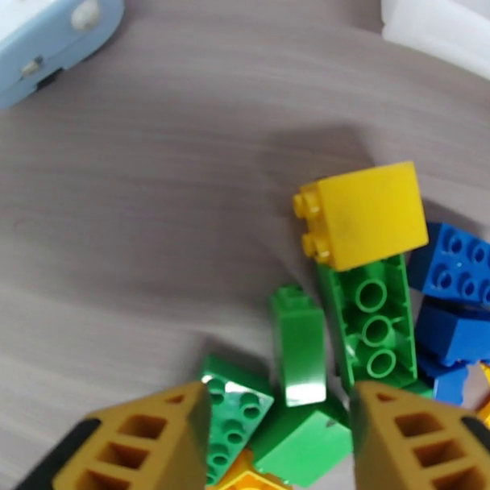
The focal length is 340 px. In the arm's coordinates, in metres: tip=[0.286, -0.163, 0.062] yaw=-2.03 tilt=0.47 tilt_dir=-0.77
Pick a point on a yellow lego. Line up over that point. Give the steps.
Yellow lego: at (363, 213)
Going straight down, the gripper lands at: (258, 340)
Gap right in the image ≈ 0.031 m
Gap up in the image ≈ 0.054 m
Image right, in the arm's axes = (cos(yaw), sin(yaw)) = (cos(-2.03), sin(-2.03)) = (-0.443, -0.896)
Image up, in the arm's axes = (-sin(yaw), cos(yaw)) = (0.896, -0.443)
Move = gap right · image right + gap up · image up = 0.031 · (-0.443, -0.896) + 0.054 · (0.896, -0.443) = (0.035, -0.052) m
New position = tip + move = (0.286, -0.163) + (0.035, -0.052) = (0.321, -0.215) m
Distance to move = √(0.035² + (-0.052)²) = 0.063 m
Lined up before the move (within 0.02 m)? 0.063 ≥ 0.02, so no
